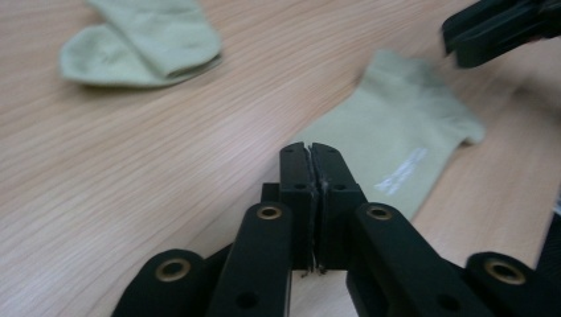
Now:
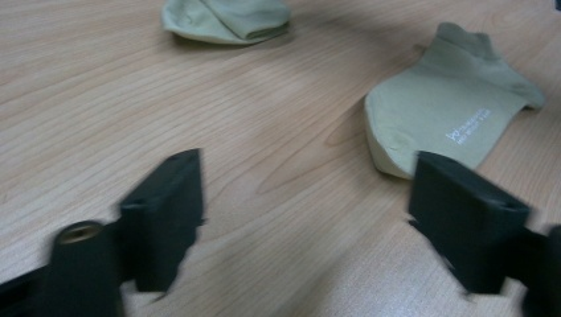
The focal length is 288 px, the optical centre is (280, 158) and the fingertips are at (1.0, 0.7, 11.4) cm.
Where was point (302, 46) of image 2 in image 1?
[235, 81]
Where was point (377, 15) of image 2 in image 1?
[325, 38]
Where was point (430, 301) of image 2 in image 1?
out of view
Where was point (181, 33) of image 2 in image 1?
[82, 81]
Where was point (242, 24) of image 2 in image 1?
[164, 61]
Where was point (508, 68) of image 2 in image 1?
[451, 96]
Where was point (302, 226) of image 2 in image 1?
out of view
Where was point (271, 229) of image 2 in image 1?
out of view
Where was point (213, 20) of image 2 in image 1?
[129, 57]
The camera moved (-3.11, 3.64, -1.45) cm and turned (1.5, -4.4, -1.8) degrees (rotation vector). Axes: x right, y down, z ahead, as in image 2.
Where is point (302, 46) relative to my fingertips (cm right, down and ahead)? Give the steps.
Same point in image 1: (235, 81)
Lens distortion: small
Corrected for the turn = (235, 81) rotated by (-1.5, 4.4, 1.8) degrees = (260, 89)
Shift in y = 89 - 46 = 43 px
Pixels from centre = 89 - 158 = -69 px
Depth = (focal length * move down - pixels from centre * move ahead) / shift = (288 * 3.64 - (-69) * (-1.45)) / 43 = (1048.32 - 100.05) / 43 = 948.27 / 43 = 22.1 cm
Right of the camera = (x - centre x) * depth / focal length = (302 - 280) * 22.1 / 288 = 1.7 cm
Down from the camera = (y - centre y) * depth / focal length = (46 - 158) * 22.1 / 288 = -8.6 cm
Offset = (right, down, depth) - fingertips = (1.7, -8.6, 22.1) - (1.0, 0.7, 11.4) = (0.7, -9.3, 10.7) cm
Would closing now pinch that exact spot? no
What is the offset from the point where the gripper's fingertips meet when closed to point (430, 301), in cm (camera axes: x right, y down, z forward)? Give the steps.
Same point in image 1: out of view, so can't triangulate
Depth ≈ 12.0 cm
Right of the camera = (x - centre x) * depth / focal length = (430 - 280) * 12.0 / 288 = 6.2 cm
Down from the camera = (y - centre y) * depth / focal length = (301 - 158) * 12.0 / 288 = 6.0 cm
Offset = (right, down, depth) - fingertips = (6.2, 6.0, 12.0) - (1.0, 0.7, 11.4) = (5.2, 5.3, 0.6) cm
Would closing now pinch that exact spot? no
